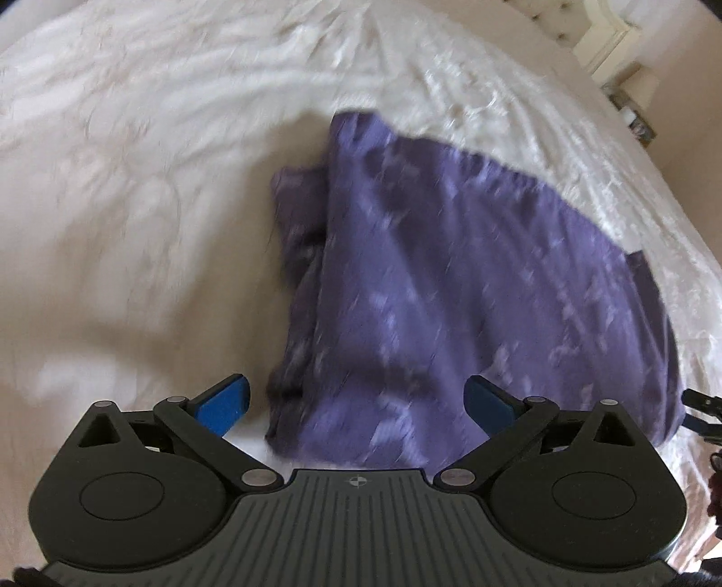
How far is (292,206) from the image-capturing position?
22.1 centimetres

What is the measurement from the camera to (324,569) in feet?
0.132

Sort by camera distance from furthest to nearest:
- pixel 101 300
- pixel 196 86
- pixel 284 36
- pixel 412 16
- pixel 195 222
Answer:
pixel 412 16
pixel 284 36
pixel 196 86
pixel 195 222
pixel 101 300

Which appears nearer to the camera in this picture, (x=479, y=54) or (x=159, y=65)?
(x=159, y=65)

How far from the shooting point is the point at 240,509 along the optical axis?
0.170 ft

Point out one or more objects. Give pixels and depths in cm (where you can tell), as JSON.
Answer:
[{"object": "white bed", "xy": [136, 181], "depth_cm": 19.7}, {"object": "purple garment", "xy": [451, 289]}]

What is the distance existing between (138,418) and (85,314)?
4.98 inches

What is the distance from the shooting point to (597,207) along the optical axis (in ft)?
1.375

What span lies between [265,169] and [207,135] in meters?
0.062

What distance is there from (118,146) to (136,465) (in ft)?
0.837

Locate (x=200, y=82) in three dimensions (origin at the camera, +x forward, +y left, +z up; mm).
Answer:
(250, 149, 212)

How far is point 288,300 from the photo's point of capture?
20.6cm

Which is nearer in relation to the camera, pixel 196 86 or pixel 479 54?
pixel 196 86

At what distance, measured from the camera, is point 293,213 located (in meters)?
0.219

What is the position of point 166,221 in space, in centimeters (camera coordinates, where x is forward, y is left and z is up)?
(19.6, 12.5, 5.4)

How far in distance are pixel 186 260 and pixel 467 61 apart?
0.602 metres

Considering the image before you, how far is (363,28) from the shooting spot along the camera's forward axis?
0.407 m

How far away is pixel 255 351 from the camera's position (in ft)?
0.617
